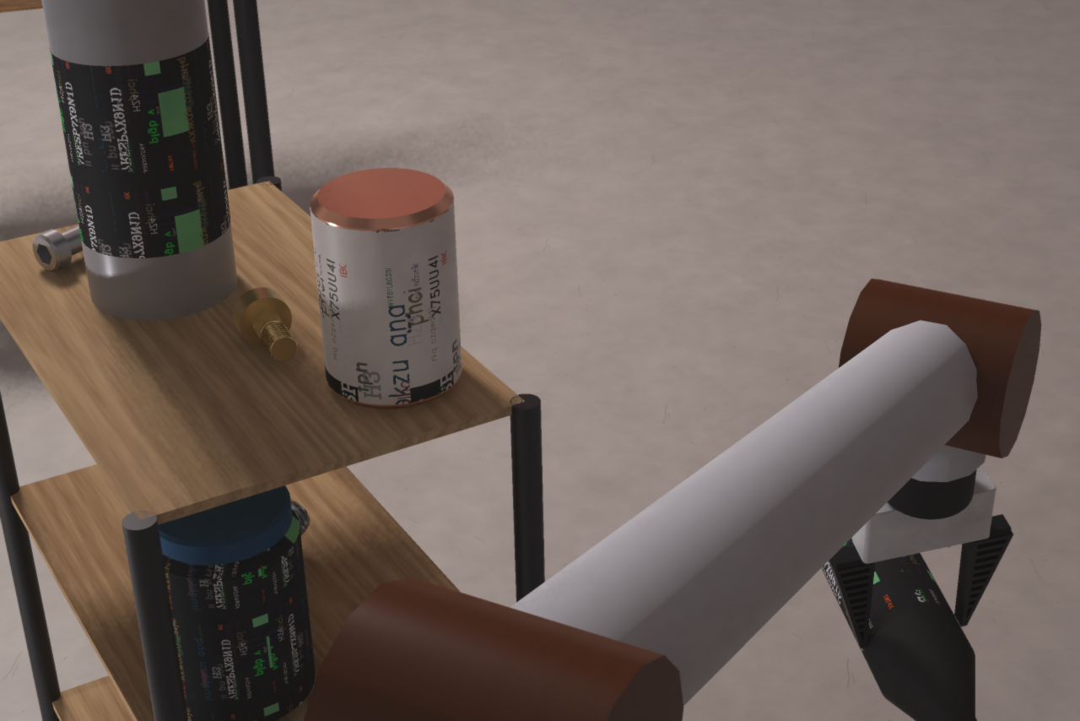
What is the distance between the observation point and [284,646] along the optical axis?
3.063ft

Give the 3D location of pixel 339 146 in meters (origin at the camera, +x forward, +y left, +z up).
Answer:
(2.726, 0.322, 0.343)

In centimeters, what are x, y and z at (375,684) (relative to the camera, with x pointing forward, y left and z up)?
(60.6, 5.9, -11.6)

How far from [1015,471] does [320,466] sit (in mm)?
1177

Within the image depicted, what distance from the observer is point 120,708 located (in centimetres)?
124.6

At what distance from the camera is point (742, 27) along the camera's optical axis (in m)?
3.220

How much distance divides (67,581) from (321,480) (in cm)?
18.6

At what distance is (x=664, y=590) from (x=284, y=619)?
0.983 ft

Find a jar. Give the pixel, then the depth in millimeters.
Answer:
(240, 609), 905 millimeters

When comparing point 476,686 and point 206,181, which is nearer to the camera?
point 476,686

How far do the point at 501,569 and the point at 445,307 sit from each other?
0.856 meters

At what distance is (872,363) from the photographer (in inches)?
39.51

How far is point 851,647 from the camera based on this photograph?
5.207 feet

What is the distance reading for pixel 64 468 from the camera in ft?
6.201

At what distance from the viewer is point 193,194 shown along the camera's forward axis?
0.972 metres

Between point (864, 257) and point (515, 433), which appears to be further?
point (864, 257)

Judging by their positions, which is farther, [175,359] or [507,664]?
[175,359]

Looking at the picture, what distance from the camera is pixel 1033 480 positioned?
1.830 metres
